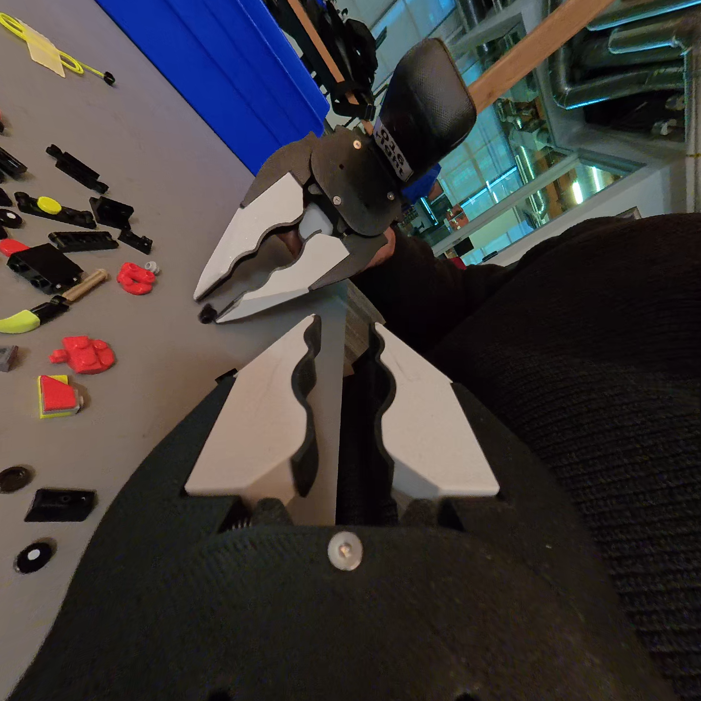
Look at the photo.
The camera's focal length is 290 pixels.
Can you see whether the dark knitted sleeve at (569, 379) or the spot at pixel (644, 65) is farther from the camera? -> The spot at pixel (644, 65).
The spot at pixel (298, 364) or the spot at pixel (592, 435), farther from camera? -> The spot at pixel (592, 435).
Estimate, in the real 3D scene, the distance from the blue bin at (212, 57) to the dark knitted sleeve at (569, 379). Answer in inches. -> 16.5 inches.
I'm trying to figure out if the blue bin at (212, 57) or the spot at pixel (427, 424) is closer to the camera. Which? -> The spot at pixel (427, 424).
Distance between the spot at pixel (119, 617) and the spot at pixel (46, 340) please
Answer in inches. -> 5.0 inches.
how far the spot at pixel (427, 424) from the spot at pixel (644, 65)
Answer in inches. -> 156.1 inches.
